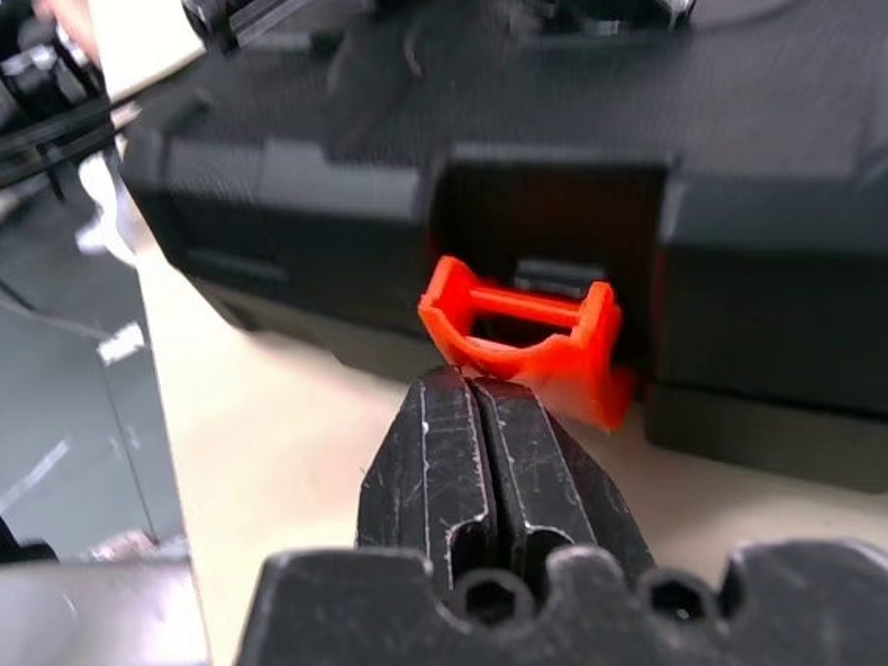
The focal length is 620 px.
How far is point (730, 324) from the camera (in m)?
0.085
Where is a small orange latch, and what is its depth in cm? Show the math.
Pixel: (566, 368)
Edges: (425, 292), (611, 358)
Apparent size = √((611 - 425)² + (358 - 292)²) = 197 px
True size ≈ 2.9 cm
Distance = focal length × true size / apparent size = 620 × 2.9 / 197 = 9.1 cm
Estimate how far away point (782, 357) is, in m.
0.086
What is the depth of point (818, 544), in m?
0.053
